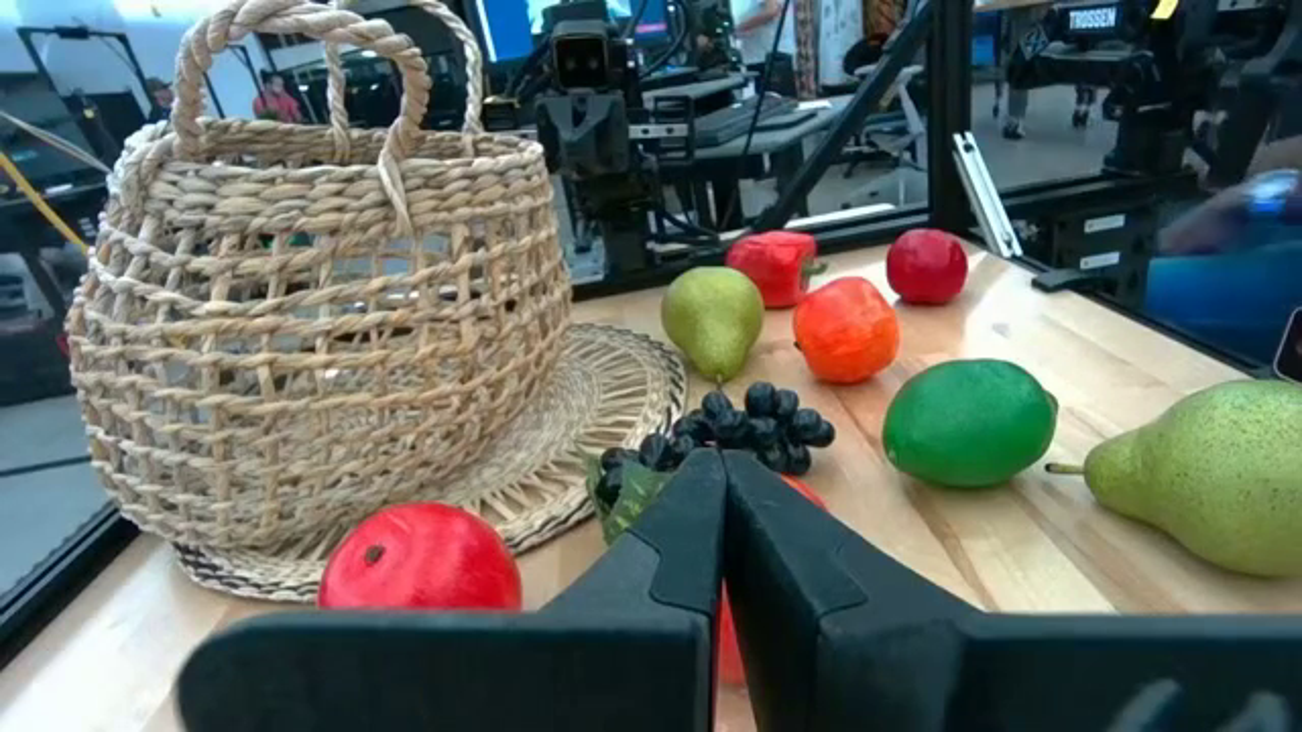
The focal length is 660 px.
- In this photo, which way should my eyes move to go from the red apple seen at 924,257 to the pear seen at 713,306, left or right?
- Left.
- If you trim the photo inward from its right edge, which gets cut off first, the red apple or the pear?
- The red apple.
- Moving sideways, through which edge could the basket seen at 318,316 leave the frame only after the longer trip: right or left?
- Right.
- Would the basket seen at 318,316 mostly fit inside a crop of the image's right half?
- No.
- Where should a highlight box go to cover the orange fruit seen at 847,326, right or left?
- Right.
